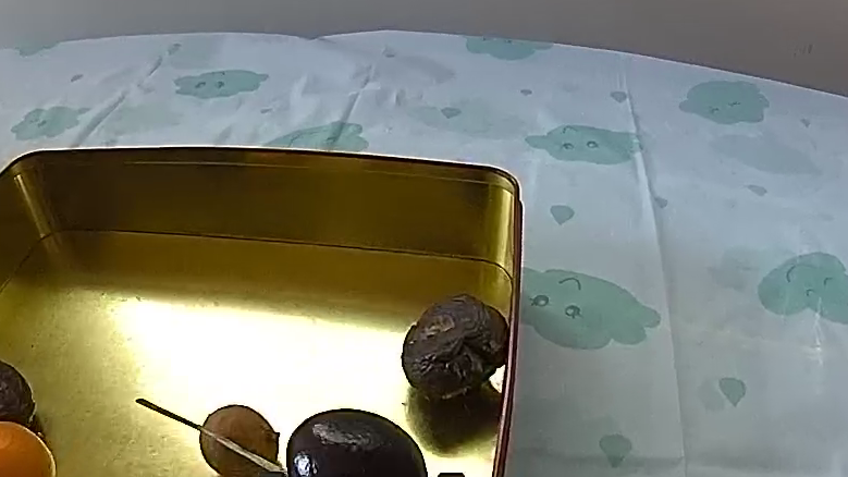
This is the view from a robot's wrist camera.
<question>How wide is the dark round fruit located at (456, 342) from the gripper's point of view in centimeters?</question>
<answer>3.7 cm</answer>
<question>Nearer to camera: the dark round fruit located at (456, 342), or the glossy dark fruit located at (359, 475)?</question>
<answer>the glossy dark fruit</answer>
